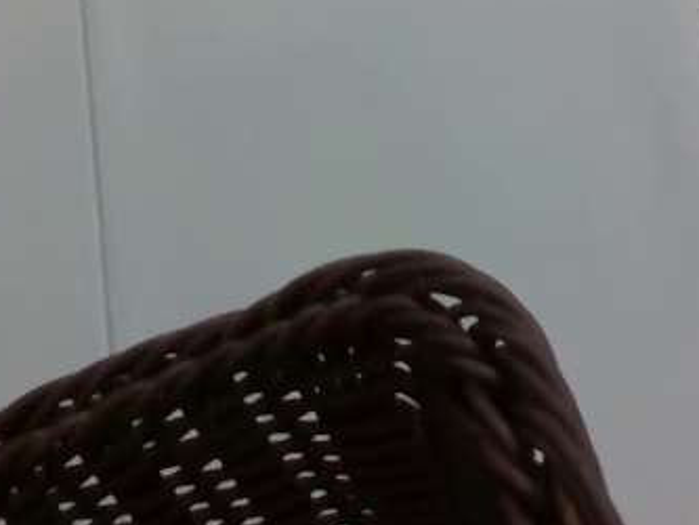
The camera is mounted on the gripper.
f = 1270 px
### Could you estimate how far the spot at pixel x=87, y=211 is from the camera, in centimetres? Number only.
79.9

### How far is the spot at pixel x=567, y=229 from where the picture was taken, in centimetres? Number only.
59.3

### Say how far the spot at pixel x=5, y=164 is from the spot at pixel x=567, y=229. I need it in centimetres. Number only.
43.0

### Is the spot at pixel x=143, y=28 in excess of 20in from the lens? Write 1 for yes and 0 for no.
1

